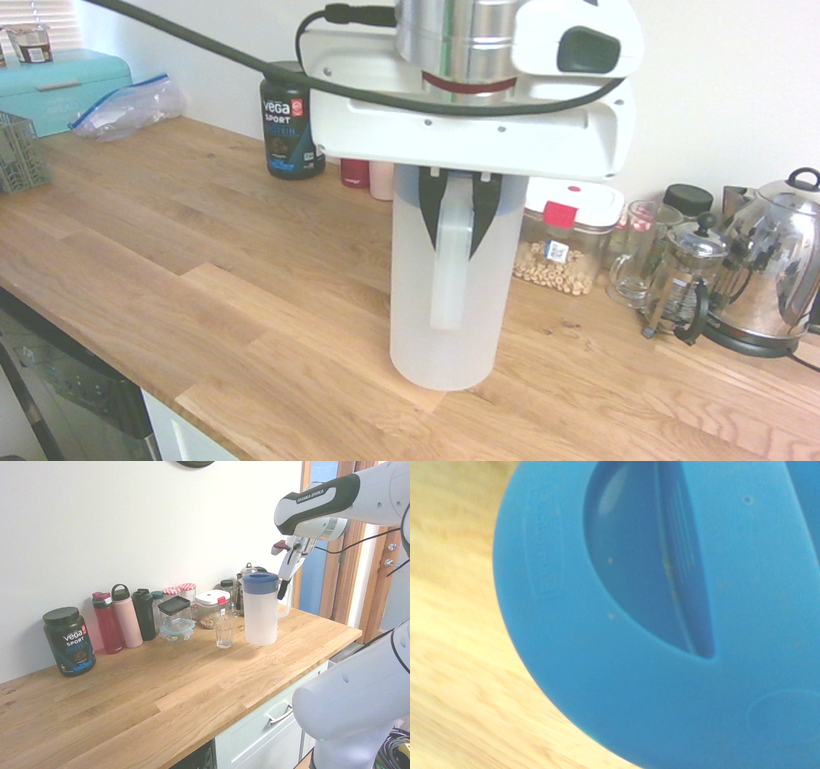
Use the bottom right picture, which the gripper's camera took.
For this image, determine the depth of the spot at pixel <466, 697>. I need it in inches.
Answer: 15.6 inches
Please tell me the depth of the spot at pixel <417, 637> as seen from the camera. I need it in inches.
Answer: 16.3 inches
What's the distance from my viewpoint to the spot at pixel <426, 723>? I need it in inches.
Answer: 15.3 inches
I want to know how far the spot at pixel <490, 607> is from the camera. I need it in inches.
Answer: 16.7 inches
